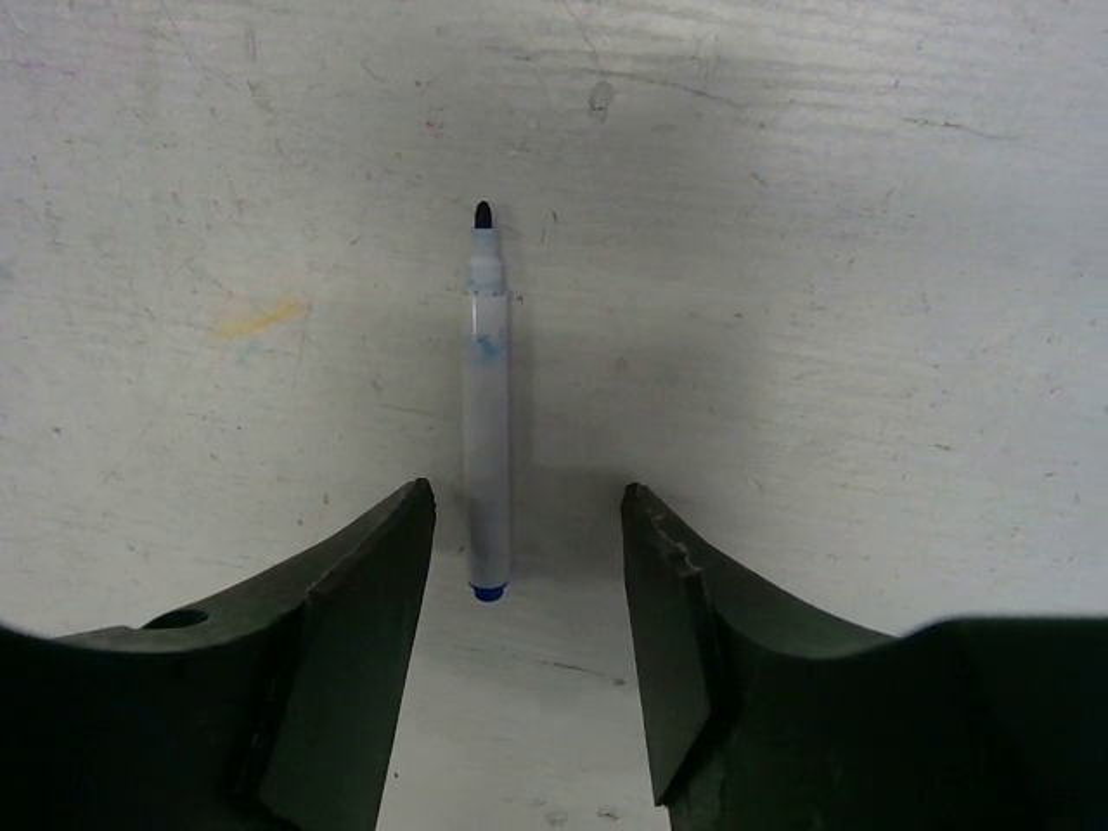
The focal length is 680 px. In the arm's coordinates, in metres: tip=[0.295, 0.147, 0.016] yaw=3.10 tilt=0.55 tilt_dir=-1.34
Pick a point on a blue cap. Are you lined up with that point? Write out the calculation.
Blue cap: pixel (487, 596)
Going straight down, the gripper lands at: (529, 493)
Error right in the picture: about -0.010 m
Error up in the picture: about -0.028 m
Picture right, in the arm's axes = (cos(yaw), sin(yaw)) = (cos(3.10), sin(3.10)) = (-0.999, 0.042)
Picture up, in the arm's axes = (-sin(yaw), cos(yaw)) = (-0.042, -0.999)
Move = error right * picture right + error up * picture up = -0.010 * (-0.999, 0.042) + (-0.028) * (-0.042, -0.999) = (0.011, 0.028) m
Goal = tip + move = (0.295, 0.147) + (0.011, 0.028) = (0.306, 0.175) m
Length of the move = sqrt(0.011^2 + 0.028^2) = 0.030 m
Lined up (within 0.02 m)? 0.030 >= 0.02, so no
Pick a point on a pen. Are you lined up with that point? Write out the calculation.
Pen: pixel (487, 428)
Going straight down, the gripper lands at: (529, 493)
Error right in the picture: about -0.009 m
Error up in the picture: about 0.016 m
Picture right, in the arm's axes = (cos(yaw), sin(yaw)) = (cos(3.10), sin(3.10)) = (-0.999, 0.042)
Picture up, in the arm's axes = (-sin(yaw), cos(yaw)) = (-0.042, -0.999)
Move = error right * picture right + error up * picture up = -0.009 * (-0.999, 0.042) + 0.016 * (-0.042, -0.999) = (0.008, -0.016) m
Goal = tip + move = (0.295, 0.147) + (0.008, -0.016) = (0.303, 0.131) m
Length of the move = sqrt(0.008^2 + (-0.016)^2) = 0.018 m
Lined up (within 0.02 m)? 0.018 < 0.02, so yes
